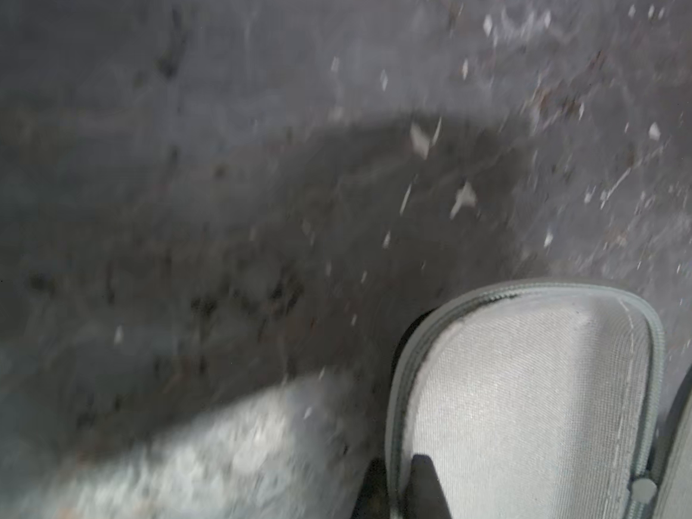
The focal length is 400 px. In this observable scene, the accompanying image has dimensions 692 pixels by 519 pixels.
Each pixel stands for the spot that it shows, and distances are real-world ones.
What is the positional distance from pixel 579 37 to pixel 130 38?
0.470 feet

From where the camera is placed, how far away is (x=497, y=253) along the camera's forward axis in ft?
0.461

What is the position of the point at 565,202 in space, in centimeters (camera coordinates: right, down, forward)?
(8.8, -2.2, 14.9)

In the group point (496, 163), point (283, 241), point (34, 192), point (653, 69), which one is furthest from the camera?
point (653, 69)

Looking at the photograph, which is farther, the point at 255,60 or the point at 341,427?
the point at 341,427

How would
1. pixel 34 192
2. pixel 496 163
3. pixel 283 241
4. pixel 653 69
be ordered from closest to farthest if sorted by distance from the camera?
pixel 34 192 → pixel 283 241 → pixel 496 163 → pixel 653 69

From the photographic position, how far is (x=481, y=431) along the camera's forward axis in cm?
12.6

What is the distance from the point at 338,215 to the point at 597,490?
146mm

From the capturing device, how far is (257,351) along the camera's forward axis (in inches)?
4.47

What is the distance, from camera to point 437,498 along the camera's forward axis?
0.073 m

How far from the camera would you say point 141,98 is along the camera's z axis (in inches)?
3.68

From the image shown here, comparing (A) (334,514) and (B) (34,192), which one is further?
(A) (334,514)

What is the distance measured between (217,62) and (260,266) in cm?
4.6

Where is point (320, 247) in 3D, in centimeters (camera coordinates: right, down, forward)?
(-0.6, -0.3, 11.5)

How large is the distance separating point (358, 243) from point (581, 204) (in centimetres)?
10.0

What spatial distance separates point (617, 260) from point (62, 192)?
199mm

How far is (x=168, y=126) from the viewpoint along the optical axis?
3.80 inches

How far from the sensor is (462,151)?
127mm

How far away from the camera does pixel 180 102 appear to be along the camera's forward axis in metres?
0.096

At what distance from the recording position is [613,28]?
0.470 ft

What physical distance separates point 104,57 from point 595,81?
15.8cm

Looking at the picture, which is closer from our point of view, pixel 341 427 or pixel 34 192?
pixel 34 192

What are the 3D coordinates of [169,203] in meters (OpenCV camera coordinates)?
(-0.040, -0.012, 0.099)
